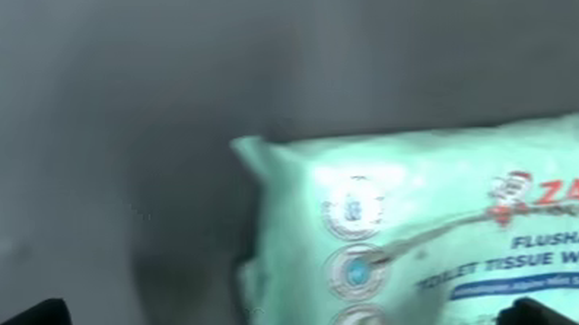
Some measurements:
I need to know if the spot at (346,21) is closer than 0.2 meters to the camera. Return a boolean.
true
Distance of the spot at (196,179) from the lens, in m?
Somewhere near 0.12 meters.
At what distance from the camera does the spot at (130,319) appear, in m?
I'd estimate 0.12 meters.
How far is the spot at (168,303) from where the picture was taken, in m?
Roughly 0.13 meters.
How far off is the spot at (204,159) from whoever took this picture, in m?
0.12 meters or so.
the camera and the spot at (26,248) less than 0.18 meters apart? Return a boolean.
true
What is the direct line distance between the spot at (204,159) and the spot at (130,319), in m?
They're about 0.05 meters apart.
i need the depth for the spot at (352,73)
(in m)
Estimated at 0.12 meters.
